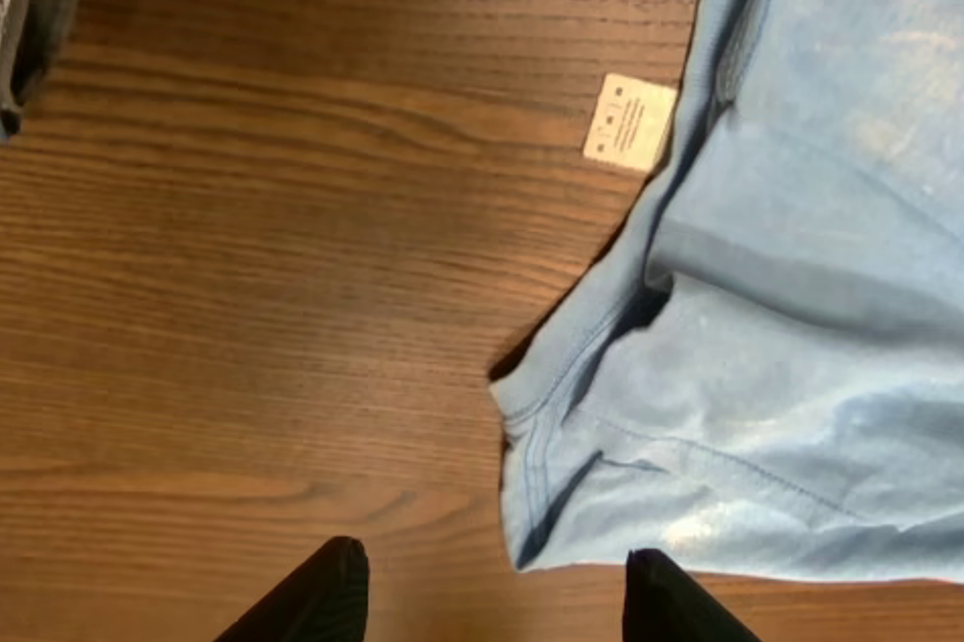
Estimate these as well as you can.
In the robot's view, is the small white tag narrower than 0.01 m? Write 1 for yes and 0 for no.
0

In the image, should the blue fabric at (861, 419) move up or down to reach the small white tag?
up

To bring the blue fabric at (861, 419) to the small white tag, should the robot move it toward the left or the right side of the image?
left

